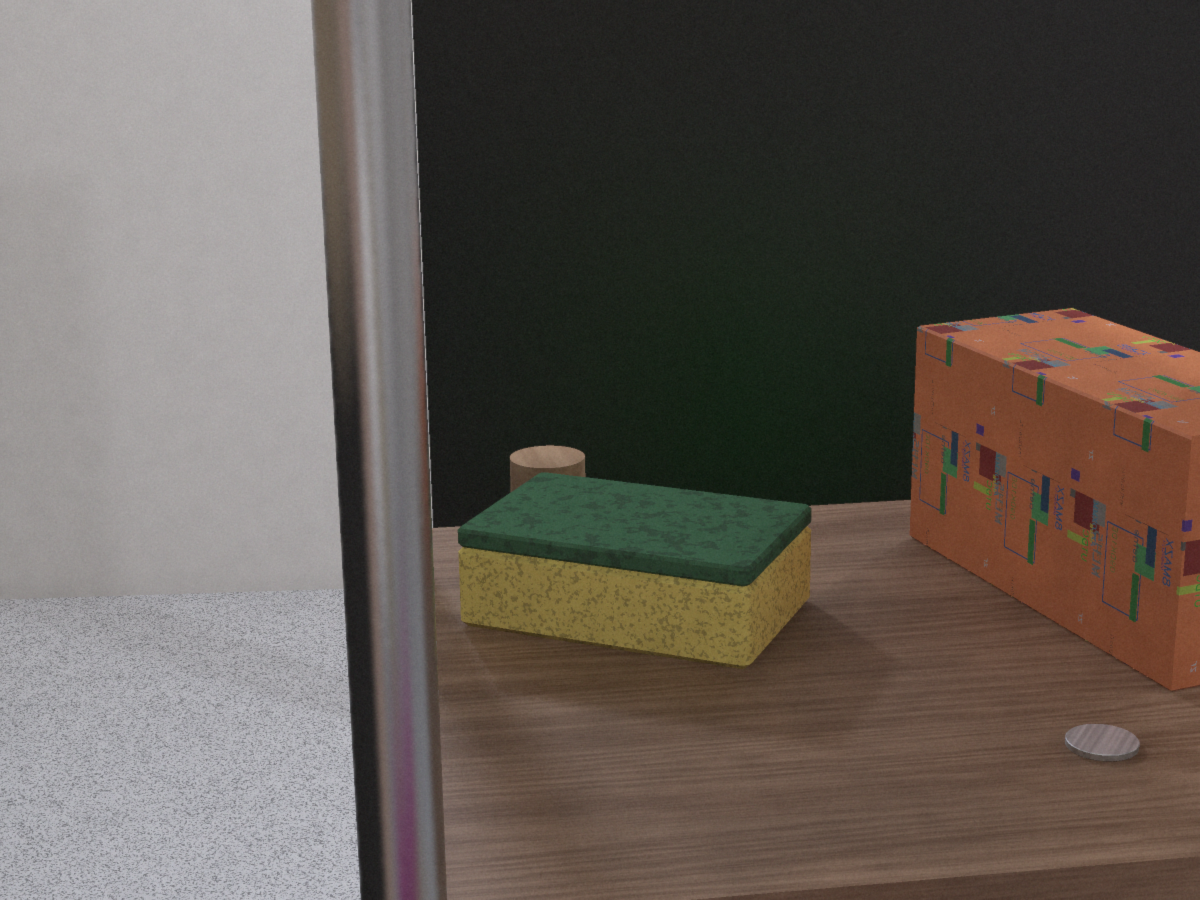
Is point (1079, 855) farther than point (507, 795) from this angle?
No

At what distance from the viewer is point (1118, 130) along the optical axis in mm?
1228

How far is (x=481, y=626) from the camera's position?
599 mm

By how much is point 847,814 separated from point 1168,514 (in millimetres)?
133

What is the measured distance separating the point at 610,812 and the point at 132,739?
2804 mm

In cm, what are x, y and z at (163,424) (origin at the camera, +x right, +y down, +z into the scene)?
(-82.3, -4.8, 367.1)

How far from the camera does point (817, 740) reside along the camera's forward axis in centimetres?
52.3

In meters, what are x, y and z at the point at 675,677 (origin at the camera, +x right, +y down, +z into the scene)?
(0.022, 0.066, 0.563)

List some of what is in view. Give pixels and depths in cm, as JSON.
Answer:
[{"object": "sponge", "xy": [637, 567], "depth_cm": 57.0}, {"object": "box", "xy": [1067, 476], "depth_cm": 58.2}]

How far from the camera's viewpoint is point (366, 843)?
0.423m

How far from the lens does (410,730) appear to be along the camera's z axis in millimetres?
413

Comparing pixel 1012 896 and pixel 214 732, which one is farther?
pixel 214 732

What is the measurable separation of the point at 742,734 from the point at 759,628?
5.1 centimetres

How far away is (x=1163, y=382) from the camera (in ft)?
1.902

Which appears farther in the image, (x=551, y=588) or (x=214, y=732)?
(x=214, y=732)

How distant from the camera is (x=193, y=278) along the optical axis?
3.592 meters

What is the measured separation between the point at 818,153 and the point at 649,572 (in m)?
0.707

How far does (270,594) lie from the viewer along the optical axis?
3.764 meters
